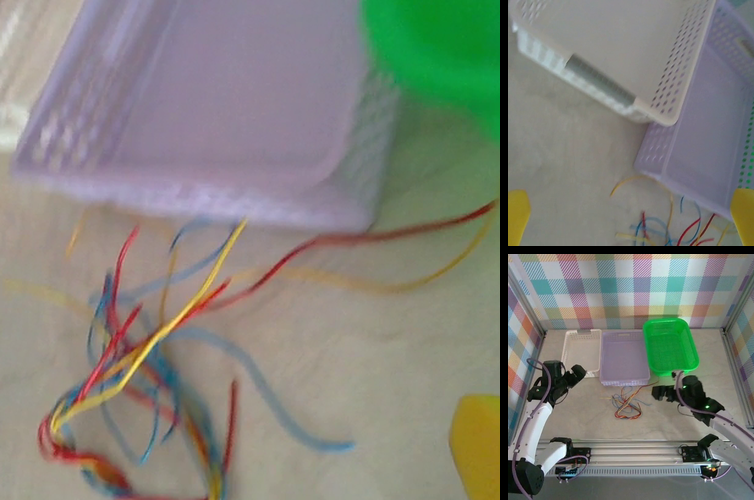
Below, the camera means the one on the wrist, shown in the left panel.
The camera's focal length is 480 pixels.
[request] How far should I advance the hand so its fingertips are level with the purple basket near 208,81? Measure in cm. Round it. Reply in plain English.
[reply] Something like 34 cm.
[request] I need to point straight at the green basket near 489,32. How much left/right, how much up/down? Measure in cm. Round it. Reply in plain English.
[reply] 16 cm right and 6 cm up should do it.
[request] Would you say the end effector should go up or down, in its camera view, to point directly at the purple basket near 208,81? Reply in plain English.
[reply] Shift up, then it points at the purple basket near 208,81.
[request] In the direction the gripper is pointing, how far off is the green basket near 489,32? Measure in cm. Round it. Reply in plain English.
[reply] Estimated 22 cm.
